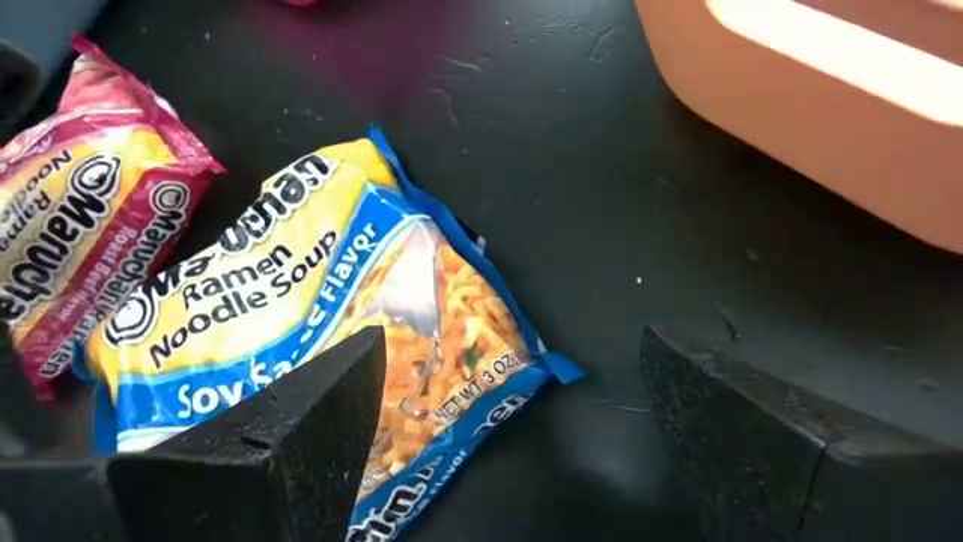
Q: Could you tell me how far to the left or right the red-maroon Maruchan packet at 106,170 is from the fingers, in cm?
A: 15.1 cm to the left.
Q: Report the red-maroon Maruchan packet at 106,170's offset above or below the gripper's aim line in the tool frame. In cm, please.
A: 2.6 cm up.
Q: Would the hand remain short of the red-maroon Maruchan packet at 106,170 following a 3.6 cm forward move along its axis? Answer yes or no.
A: Yes.
